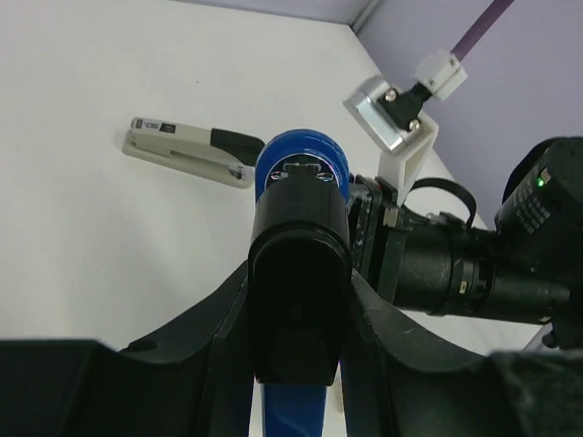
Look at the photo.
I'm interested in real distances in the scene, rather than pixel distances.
Prompt: What is the direct line distance between pixel (34,233) and pixel (215,320)? Spell it out.
Response: thirty-three centimetres

Prompt: checking depth order, pixel (34,233) or pixel (215,320) nearer the camera?
Response: pixel (215,320)

Prompt: Find the distance between pixel (111,337) and the camera. Spell it out.
Response: thirty-three centimetres

Prompt: Is pixel (475,91) more than 50 centimetres from where the picture was taken?
Response: yes

